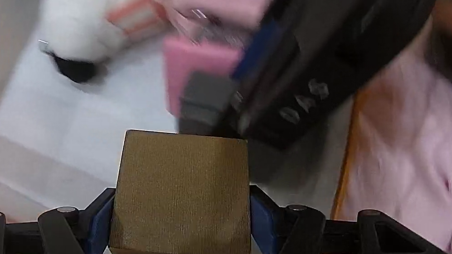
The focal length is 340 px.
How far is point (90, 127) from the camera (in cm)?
27.4
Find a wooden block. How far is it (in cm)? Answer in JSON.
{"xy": [181, 216], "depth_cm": 12.2}
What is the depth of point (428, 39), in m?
0.258
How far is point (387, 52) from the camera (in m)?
0.069
